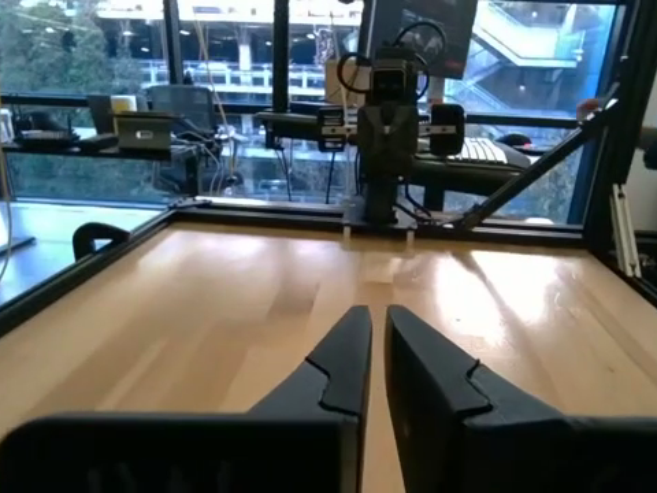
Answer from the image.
Along the camera's viewing axis, the point at (390,295) is 0.55 meters out.
From the lens, the point at (457,282) is about 0.58 meters away.
The distance between the lens and the point at (95,128) is 2.29 meters.
The estimated depth of the point at (560,85) from the camera is 2.95 meters.
The estimated depth of the point at (185,26) from the camera is 3.10 meters.
